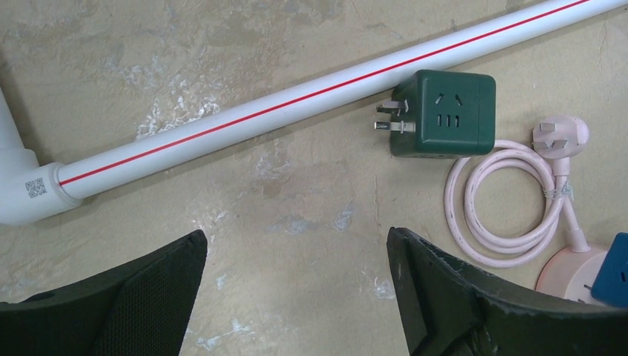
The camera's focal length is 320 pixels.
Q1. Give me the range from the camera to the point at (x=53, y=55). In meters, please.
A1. The depth is 0.233 meters.

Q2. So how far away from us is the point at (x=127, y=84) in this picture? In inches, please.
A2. It's about 9.4 inches away.

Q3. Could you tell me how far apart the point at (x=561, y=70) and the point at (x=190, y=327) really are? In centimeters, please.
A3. Roughly 38.7 centimeters in a straight line.

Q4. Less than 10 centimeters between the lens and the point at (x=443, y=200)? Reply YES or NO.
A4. NO

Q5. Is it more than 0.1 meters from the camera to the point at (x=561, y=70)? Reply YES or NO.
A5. YES

